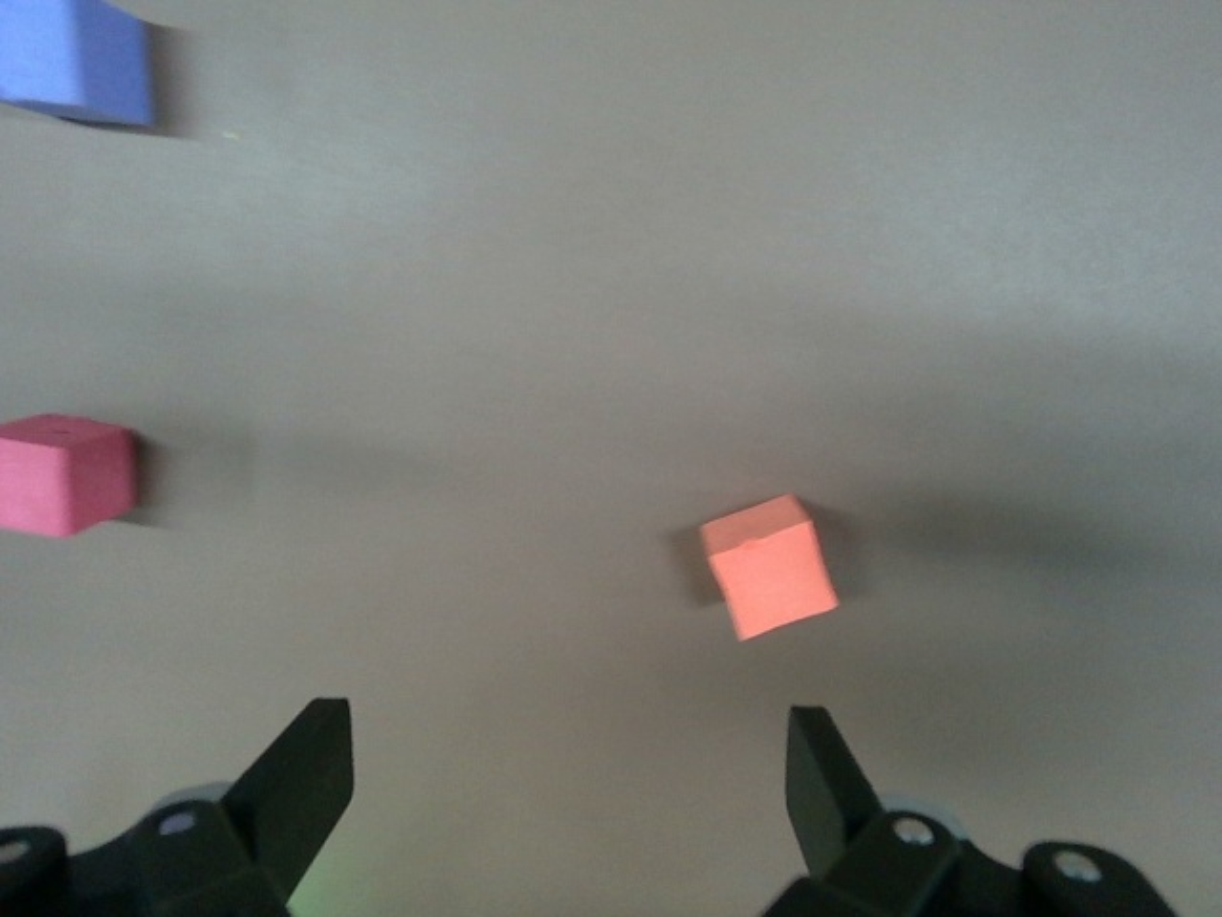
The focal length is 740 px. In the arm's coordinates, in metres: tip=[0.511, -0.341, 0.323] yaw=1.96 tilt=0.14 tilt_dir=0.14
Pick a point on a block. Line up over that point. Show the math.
Block: at (760, 549)
Spot straight below the gripper: (618, 449)
Error right in the picture ≈ 0.085 m
Error up in the picture ≈ -0.051 m
Picture right, in the arm's axes = (cos(yaw), sin(yaw)) = (cos(1.96), sin(1.96)) = (-0.379, 0.925)
Picture up, in the arm's axes = (-sin(yaw), cos(yaw)) = (-0.925, -0.379)
Move = error right × picture right + error up × picture up = 0.085 × (-0.379, 0.925) + (-0.051) × (-0.925, -0.379) = (0.015, 0.098) m
Goal = tip + move = (0.511, -0.341) + (0.015, 0.098) = (0.526, -0.243) m
Length of the move = √(0.015² + 0.098²) = 0.099 m
Lined up already (within 0.02 m)? 0.099 ≥ 0.02, so no
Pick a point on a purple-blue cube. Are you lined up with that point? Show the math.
Purple-blue cube: at (73, 56)
Spot straight below the gripper: (618, 449)
Error right in the picture ≈ -0.280 m
Error up in the picture ≈ 0.226 m
Picture right, in the arm's axes = (cos(yaw), sin(yaw)) = (cos(1.96), sin(1.96)) = (-0.379, 0.925)
Picture up, in the arm's axes = (-sin(yaw), cos(yaw)) = (-0.925, -0.379)
Move = error right × picture right + error up × picture up = -0.280 × (-0.379, 0.925) + 0.226 × (-0.925, -0.379) = (-0.103, -0.345) m
Goal = tip + move = (0.511, -0.341) + (-0.103, -0.345) = (0.408, -0.686) m
Length of the move = √((-0.103)² + (-0.345)²) = 0.360 m
Lined up (within 0.02 m)? 0.360 ≥ 0.02, so no
